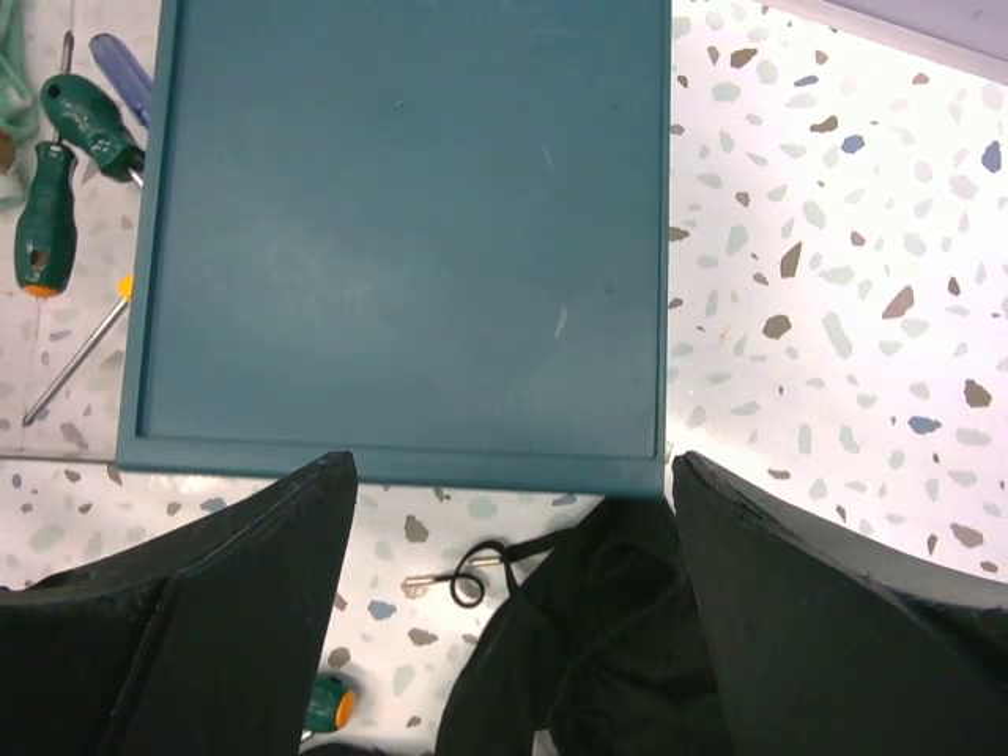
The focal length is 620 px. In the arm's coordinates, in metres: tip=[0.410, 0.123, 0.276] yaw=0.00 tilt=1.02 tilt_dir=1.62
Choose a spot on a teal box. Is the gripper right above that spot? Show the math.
Teal box: at (410, 221)
Spot straight below the gripper: (531, 468)
Offset right in the picture ≈ -0.051 m
Offset up in the picture ≈ 0.104 m
Picture right, in the arm's axes = (cos(yaw), sin(yaw)) = (cos(0.00), sin(0.00)) = (1.000, 0.000)
Picture up, in the arm's axes = (-sin(yaw), cos(yaw)) = (0.000, 1.000)
Move = offset right × picture right + offset up × picture up = -0.051 × (1.000, 0.000) + 0.104 × (0.000, 1.000) = (-0.051, 0.104) m
New position = tip + move = (0.410, 0.123) + (-0.051, 0.104) = (0.359, 0.227) m
Distance to move = √((-0.051)² + 0.104²) = 0.116 m
Lined up (within 0.02 m)? 0.116 ≥ 0.02, so no
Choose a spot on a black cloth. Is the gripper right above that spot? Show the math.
Black cloth: at (615, 630)
Spot straight below the gripper: (531, 468)
Offset right in the picture ≈ 0.040 m
Offset up in the picture ≈ -0.083 m
Picture right, in the arm's axes = (cos(yaw), sin(yaw)) = (cos(0.00), sin(0.00)) = (1.000, 0.000)
Picture up, in the arm's axes = (-sin(yaw), cos(yaw)) = (0.000, 1.000)
Move = offset right × picture right + offset up × picture up = 0.040 × (1.000, 0.000) + (-0.083) × (0.000, 1.000) = (0.040, -0.083) m
New position = tip + move = (0.410, 0.123) + (0.040, -0.083) = (0.450, 0.040) m
Distance to move = √(0.040² + (-0.083)²) = 0.092 m
Lined up (within 0.02 m)? 0.092 ≥ 0.02, so no
